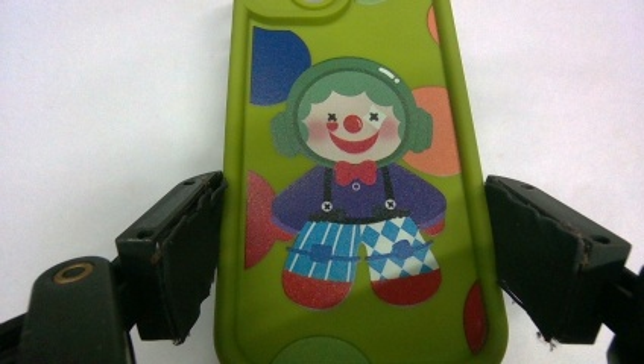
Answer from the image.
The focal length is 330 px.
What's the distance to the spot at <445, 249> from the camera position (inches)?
around 3.3 inches
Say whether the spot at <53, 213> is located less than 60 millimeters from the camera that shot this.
no
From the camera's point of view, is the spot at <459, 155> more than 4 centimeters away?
yes
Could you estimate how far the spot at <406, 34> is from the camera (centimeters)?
around 10.3 centimeters
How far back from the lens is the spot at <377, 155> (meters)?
around 0.090 meters
